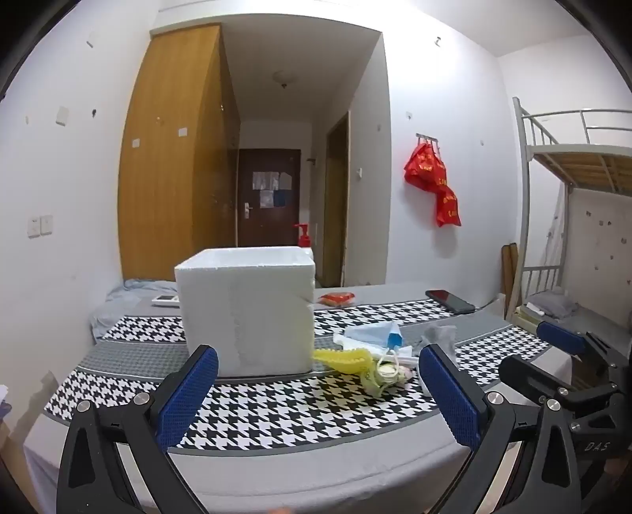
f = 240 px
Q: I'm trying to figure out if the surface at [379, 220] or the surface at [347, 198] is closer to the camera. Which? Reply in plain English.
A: The closer one is the surface at [379, 220].
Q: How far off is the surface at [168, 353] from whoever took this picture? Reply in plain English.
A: Depth: 343 mm.
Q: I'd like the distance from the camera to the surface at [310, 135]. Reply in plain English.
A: Looks like 3674 mm.
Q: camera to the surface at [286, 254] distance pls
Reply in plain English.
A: 346 mm or so.
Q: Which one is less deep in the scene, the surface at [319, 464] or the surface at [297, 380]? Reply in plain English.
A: The surface at [319, 464] is closest.
